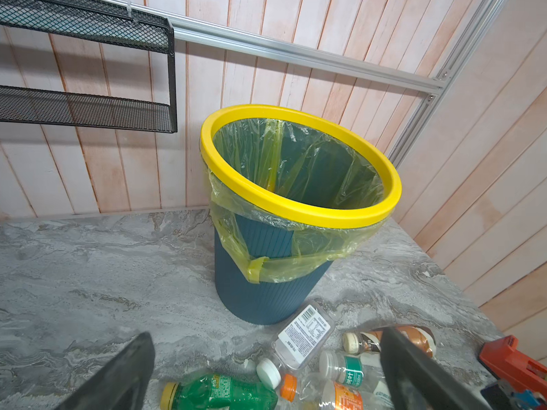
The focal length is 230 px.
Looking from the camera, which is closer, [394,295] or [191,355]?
[191,355]

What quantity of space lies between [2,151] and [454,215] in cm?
109.3

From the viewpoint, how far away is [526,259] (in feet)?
1.883

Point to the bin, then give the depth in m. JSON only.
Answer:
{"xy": [301, 209], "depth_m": 0.217}

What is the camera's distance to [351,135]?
1.320ft

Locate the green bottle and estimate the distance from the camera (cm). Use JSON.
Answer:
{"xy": [226, 392], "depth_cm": 31.7}

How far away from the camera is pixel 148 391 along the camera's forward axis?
322 mm

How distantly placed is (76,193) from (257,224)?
49.1 centimetres

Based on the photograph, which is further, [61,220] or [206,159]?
[61,220]

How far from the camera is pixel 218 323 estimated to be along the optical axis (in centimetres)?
41.5

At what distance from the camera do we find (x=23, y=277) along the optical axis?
1.280 ft

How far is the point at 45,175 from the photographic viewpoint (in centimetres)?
46.3

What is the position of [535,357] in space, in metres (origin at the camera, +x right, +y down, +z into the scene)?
(0.637, 0.346, 0.565)

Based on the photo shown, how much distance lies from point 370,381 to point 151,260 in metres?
0.472

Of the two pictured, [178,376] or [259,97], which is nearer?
[178,376]

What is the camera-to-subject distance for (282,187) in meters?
0.489

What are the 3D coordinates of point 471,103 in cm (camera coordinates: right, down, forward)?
(54.1, -26.0, 65.2)

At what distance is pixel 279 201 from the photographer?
0.218m

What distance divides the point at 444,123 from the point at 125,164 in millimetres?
882
